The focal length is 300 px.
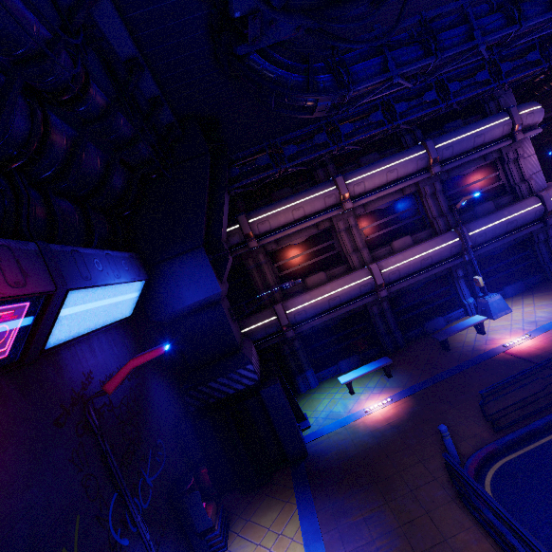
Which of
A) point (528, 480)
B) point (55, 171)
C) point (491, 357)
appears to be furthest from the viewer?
point (491, 357)

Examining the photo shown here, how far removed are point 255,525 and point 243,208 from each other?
12.2 m

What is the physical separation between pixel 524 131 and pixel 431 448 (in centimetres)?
1675

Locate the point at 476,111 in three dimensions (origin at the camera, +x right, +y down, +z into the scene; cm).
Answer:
(1097, -903, 1615)

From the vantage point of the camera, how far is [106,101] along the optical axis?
266 inches

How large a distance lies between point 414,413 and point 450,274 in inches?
341

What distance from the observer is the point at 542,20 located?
7.83 metres

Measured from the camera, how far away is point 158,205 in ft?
35.3

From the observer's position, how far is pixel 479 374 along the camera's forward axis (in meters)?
11.3

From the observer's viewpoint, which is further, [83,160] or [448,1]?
[448,1]

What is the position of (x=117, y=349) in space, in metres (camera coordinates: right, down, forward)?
(-4.68, 2.14, 9.09)

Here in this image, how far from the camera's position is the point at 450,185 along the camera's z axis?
641 inches

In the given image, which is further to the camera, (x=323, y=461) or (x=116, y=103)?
(x=323, y=461)

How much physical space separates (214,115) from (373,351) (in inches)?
526

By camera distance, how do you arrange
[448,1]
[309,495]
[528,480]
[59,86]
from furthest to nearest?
[448,1]
[309,495]
[528,480]
[59,86]

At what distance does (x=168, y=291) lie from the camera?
10.9 m

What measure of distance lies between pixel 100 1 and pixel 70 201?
4575mm

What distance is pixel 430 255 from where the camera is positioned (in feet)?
49.2

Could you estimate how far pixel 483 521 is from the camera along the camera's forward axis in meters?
6.52

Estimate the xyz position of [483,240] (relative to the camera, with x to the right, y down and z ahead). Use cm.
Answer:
(1064, -186, 1535)

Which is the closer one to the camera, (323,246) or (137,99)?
(137,99)

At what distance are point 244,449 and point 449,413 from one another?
6949 millimetres

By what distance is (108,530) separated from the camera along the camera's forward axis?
20.5 ft
